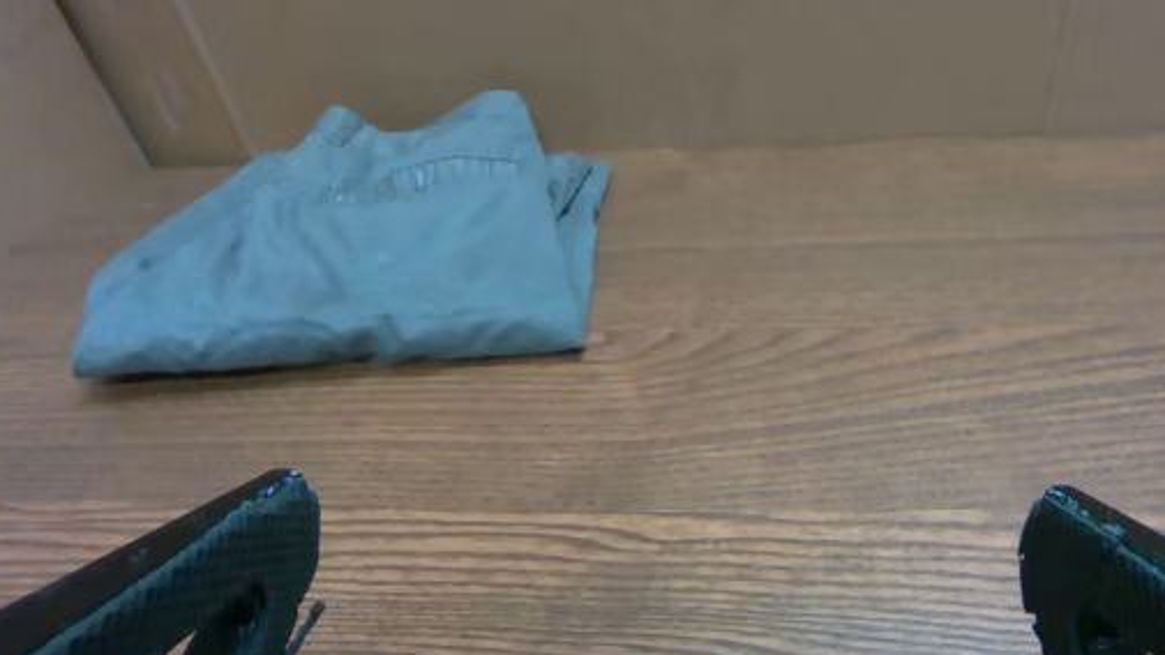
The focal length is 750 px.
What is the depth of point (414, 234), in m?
0.445
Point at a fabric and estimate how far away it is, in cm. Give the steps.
Pixel: (388, 247)
Edges: (137, 244), (595, 218)
Apparent size = sqrt((595 - 137)^2 + (244 - 218)^2) = 459 px
Actual size: about 27.6 cm
Distance = focal length * actual size / apparent size = 750 * 27.6 / 459 = 45.1 cm
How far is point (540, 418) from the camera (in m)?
0.353
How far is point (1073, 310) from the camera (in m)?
0.393
